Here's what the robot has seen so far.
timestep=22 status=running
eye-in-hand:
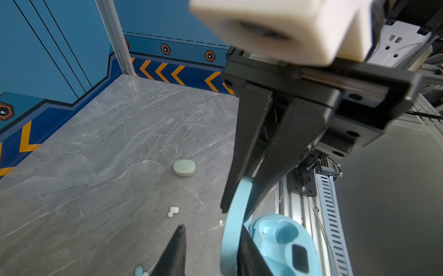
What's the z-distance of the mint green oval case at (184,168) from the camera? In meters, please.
0.437 m

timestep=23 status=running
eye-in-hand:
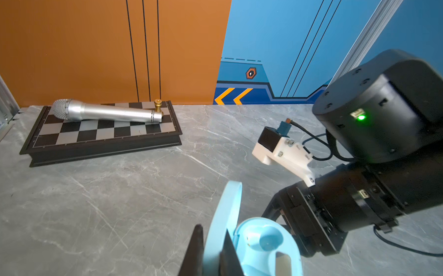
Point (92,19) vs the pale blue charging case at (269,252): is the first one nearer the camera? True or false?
false

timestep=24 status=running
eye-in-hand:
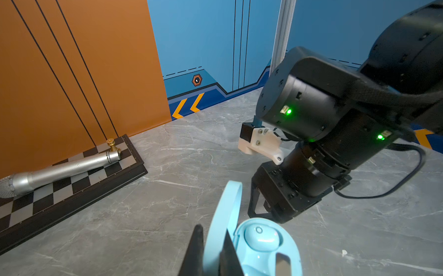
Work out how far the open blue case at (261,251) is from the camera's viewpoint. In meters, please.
0.104 m

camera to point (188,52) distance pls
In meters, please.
0.591 m

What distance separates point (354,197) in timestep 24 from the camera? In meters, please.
0.398 m

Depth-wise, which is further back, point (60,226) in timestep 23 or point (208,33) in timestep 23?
point (208,33) in timestep 23

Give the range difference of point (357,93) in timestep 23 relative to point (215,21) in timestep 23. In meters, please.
-0.365 m

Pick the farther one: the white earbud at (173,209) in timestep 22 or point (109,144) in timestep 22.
point (109,144) in timestep 22

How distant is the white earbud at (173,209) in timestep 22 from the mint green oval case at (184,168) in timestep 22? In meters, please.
0.100 m

